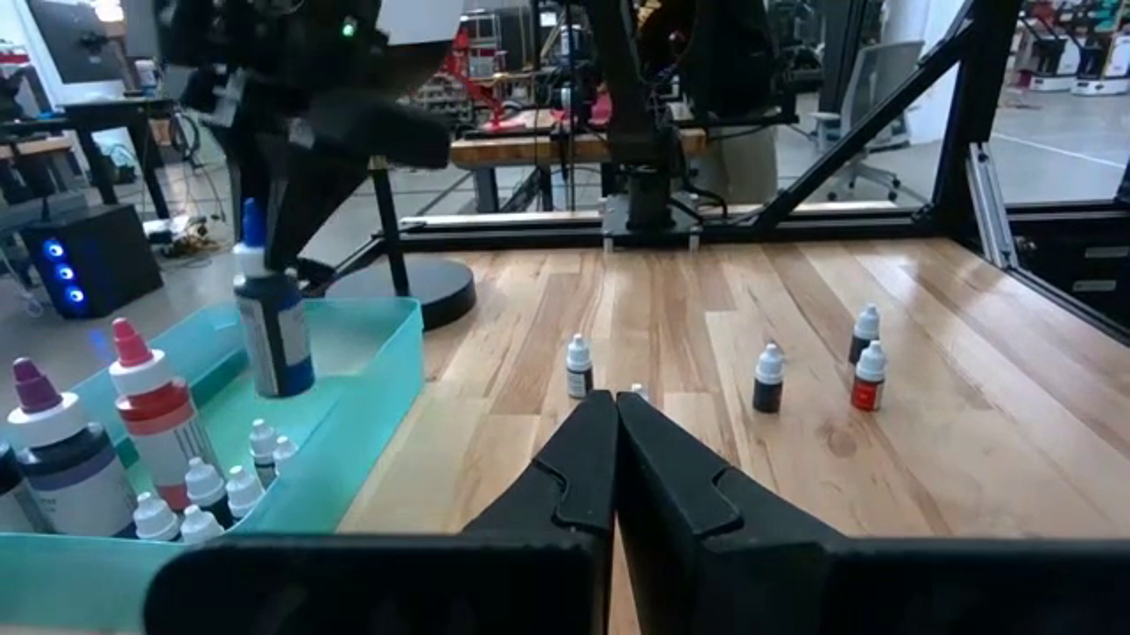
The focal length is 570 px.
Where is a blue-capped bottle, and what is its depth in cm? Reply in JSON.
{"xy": [269, 297], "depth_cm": 32.4}
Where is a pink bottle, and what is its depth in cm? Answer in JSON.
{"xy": [154, 403], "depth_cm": 31.2}
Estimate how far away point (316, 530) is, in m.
0.305
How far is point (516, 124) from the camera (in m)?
1.976
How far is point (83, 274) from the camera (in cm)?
272.3
